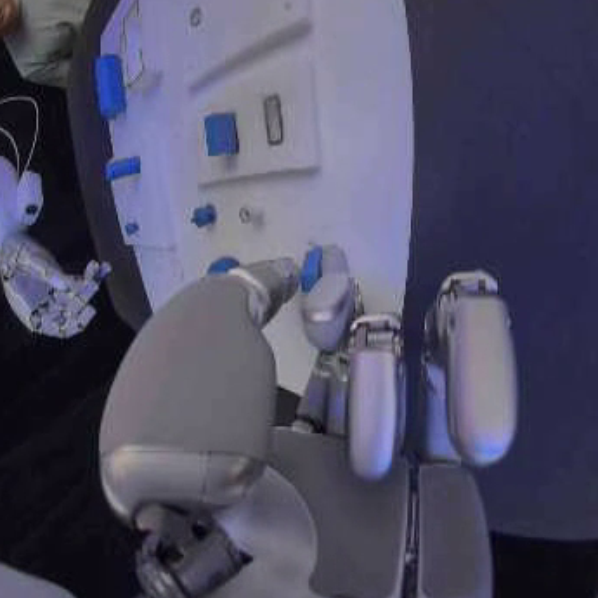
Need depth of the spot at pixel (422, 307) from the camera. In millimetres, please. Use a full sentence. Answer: In camera coordinates, the spot at pixel (422, 307) has a depth of 125mm.
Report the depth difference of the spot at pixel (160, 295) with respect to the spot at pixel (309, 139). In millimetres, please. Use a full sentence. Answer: The camera's distance to the spot at pixel (160, 295) is greater than its distance to the spot at pixel (309, 139) by 183mm.
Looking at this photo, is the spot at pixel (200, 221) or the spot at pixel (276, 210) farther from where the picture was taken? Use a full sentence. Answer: In this photo, of the spot at pixel (200, 221) and the spot at pixel (276, 210), the more distant one is the spot at pixel (200, 221).
